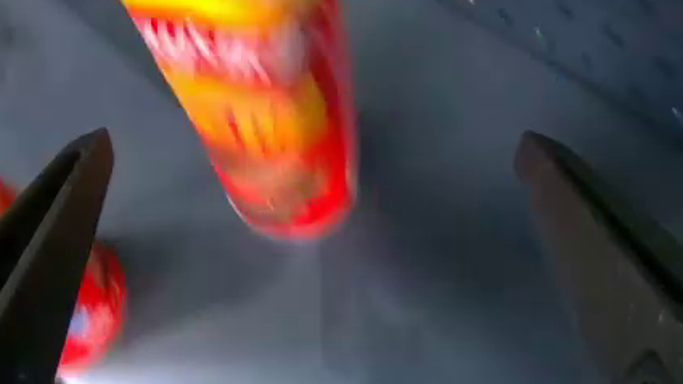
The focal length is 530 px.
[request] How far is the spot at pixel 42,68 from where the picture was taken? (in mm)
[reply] Approximately 283 mm.
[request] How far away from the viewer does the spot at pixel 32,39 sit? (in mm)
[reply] It's roughly 291 mm from the lens.
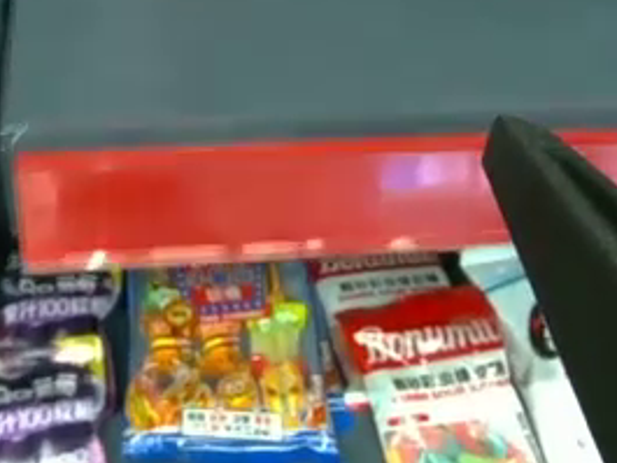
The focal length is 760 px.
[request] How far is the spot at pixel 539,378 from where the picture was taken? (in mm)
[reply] Approximately 656 mm.
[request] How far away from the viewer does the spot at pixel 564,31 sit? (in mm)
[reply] It's roughly 306 mm from the lens.
